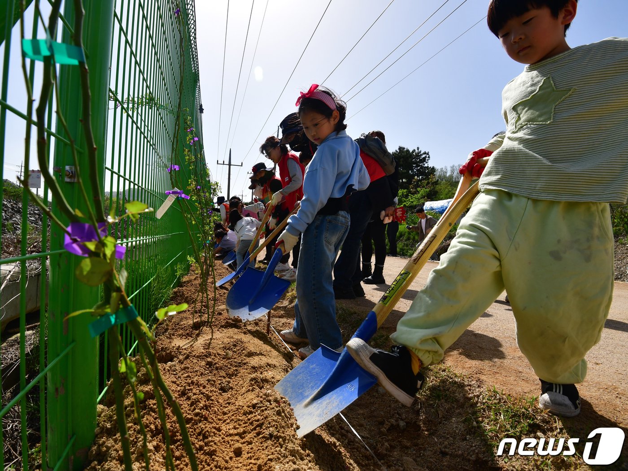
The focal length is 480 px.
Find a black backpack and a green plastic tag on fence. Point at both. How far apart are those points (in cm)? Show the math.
Black backpack: pixel (377, 152), depth ≈ 285.7 cm
Green plastic tag on fence: pixel (57, 49), depth ≈ 55.1 cm
Offset in the image plane ≈ 73.1 cm
Depth offset = 285.7 - 55.1 = 230.6 cm
Straight-line distance = √(offset in the image plane² + depth offset²) = √(73.1² + 230.6²) = 241.9 cm
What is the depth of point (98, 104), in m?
1.005
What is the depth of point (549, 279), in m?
1.164
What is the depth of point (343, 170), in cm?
178.9
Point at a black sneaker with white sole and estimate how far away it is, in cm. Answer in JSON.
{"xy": [389, 369], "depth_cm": 114.8}
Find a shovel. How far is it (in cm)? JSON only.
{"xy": [340, 369], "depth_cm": 123.7}
